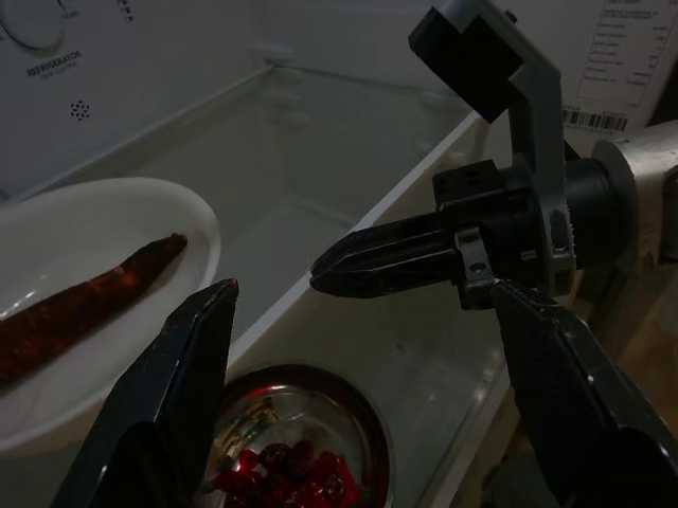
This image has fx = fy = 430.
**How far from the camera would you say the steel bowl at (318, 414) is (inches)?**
14.4 in.

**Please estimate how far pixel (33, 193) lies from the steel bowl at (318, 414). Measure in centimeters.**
28.2 cm.

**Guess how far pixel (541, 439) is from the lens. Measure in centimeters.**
8.0 cm.

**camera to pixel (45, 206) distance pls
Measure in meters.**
0.221 m.

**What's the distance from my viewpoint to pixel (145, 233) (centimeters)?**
23.2 cm.

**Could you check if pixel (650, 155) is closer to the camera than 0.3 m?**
Yes.

